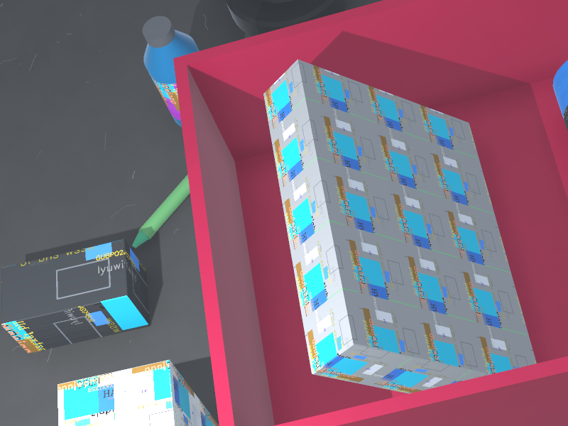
Which one is more in the foreground, the box at (74, 297) or the spot at (347, 0)?
the box at (74, 297)

What is the depth value of the marker at (162, 213)?
1.31 m

Tell me the distance from the viewpoint to the spot at (499, 16).
1.20 m

